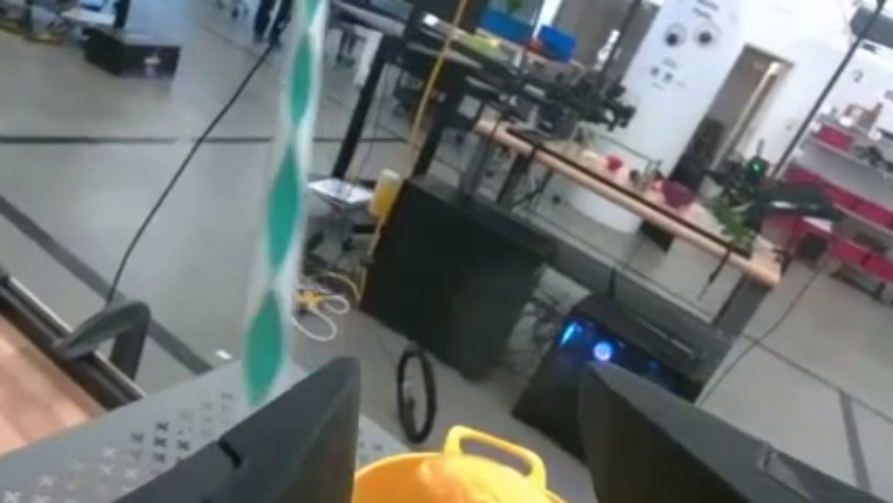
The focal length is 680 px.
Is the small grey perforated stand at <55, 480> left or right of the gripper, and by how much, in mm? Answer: Roughly 173 millimetres left for the small grey perforated stand at <55, 480>.
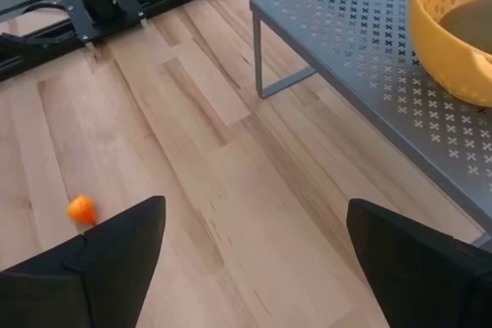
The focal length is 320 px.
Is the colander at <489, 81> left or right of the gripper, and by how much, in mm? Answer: Roughly 124 millimetres right for the colander at <489, 81>.
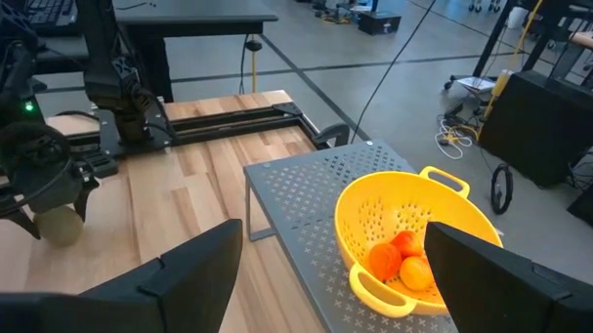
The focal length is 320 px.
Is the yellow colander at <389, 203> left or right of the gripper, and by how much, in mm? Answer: Roughly 77 millimetres right for the yellow colander at <389, 203>.
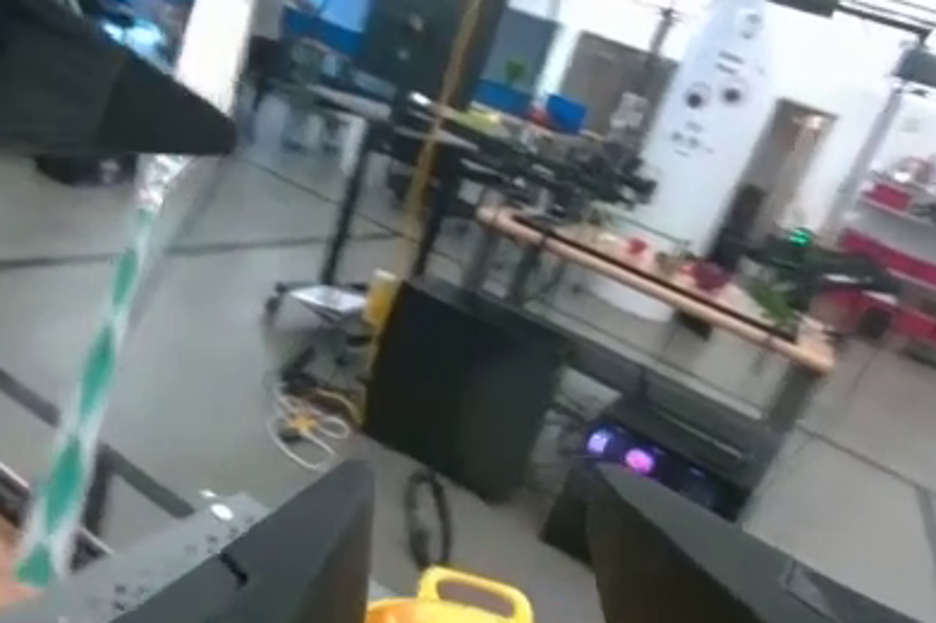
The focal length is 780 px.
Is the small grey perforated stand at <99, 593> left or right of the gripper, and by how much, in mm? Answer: Roughly 167 millimetres left for the small grey perforated stand at <99, 593>.
